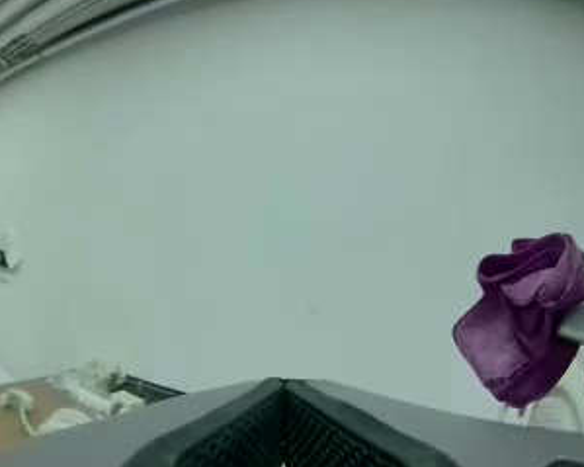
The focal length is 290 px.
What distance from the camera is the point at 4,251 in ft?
4.03

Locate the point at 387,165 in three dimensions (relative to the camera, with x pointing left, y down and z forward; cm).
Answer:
(-31.5, -22.5, 93.5)

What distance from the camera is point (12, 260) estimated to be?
1.22 m

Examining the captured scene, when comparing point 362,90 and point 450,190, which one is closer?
point 450,190

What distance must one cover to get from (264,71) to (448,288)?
105.1cm

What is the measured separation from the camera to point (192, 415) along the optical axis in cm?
7.7

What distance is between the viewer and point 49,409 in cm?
68.0

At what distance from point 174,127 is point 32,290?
1.09m

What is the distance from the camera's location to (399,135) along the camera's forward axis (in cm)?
94.7

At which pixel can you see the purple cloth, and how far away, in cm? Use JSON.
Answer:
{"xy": [524, 321], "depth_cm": 17.9}

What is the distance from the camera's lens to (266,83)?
110.0 cm

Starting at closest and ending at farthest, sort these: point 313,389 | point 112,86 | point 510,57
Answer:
1. point 313,389
2. point 510,57
3. point 112,86

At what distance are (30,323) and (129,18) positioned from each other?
69.55 inches

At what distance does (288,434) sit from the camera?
97 mm

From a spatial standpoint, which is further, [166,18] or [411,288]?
[166,18]

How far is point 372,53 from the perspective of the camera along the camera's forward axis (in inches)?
40.63

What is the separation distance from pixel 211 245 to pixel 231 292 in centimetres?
18.0

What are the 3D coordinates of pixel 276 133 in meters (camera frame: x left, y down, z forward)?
(0.056, -0.365, 1.041)
